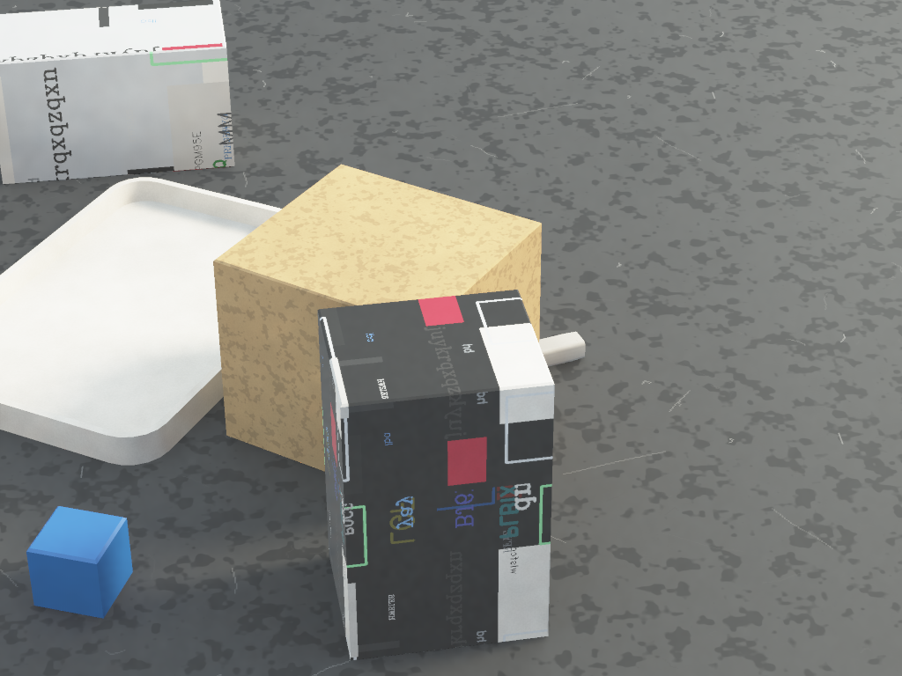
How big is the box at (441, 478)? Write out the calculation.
Real size ≈ 13.5 cm
Opposite edges: (433, 298), (450, 648)
Apparent size = sqrt((450 - 433)^2 + (648 - 298)^2) = 350 px
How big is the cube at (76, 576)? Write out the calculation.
Real size ≈ 4.0 cm
Opposite edges: (70, 611), (88, 512)
Apparent size = sqrt((88 - 70)^2 + (611 - 512)^2) = 101 px
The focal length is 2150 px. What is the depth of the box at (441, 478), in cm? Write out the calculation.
Distance from the camera = focal length * real size / apparent size = 2150 * 13.5 / 350 = 82.9 cm
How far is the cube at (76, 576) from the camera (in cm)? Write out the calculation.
Distance from the camera = focal length * real size / apparent size = 2150 * 4.0 / 101 = 85.1 cm
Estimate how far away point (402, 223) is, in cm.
91.7
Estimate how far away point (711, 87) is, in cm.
122.3
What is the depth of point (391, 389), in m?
0.763
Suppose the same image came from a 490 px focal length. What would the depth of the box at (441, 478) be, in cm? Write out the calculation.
Distance from the camera = focal length * real size / apparent size = 490 * 13.5 / 350 = 18.9 cm
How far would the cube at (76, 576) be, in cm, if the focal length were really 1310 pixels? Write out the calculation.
Distance from the camera = focal length * real size / apparent size = 1310 * 4.0 / 101 = 51.9 cm
